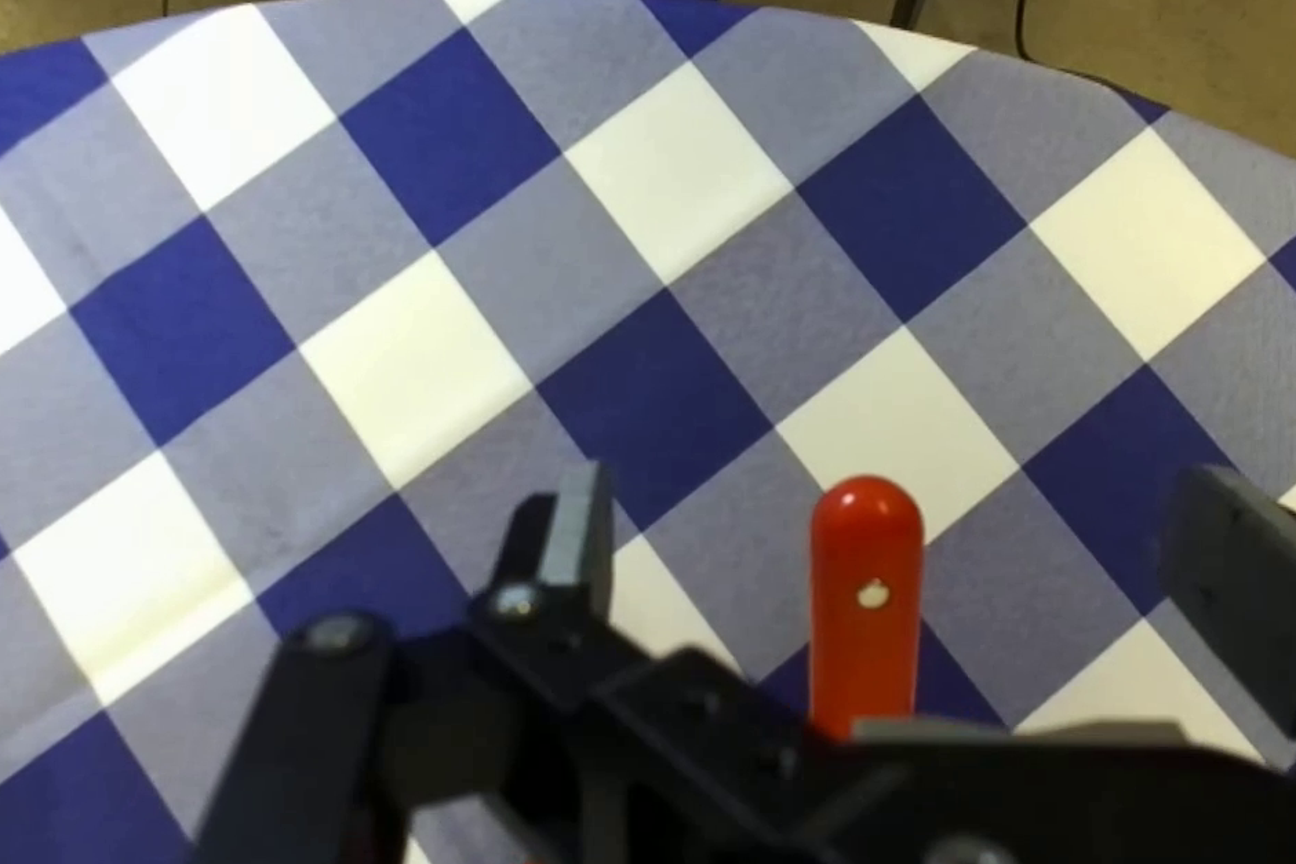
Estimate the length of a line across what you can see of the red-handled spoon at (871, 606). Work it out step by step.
True span ≈ 1.7 cm
Opposite edges: (810, 606), (920, 607)
Span in the image = √((920 - 810)² + (607 - 606)²) = 110 px
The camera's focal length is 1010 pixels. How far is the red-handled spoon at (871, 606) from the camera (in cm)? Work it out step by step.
Distance = focal length · true span / span in the image = 1010 · 1.7 / 110 = 15.6 cm
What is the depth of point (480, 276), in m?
0.251
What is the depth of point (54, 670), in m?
0.236
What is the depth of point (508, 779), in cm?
11.5
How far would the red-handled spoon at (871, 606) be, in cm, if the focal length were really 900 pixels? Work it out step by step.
Distance = focal length · true span / span in the image = 900 · 1.7 / 110 = 13.9 cm
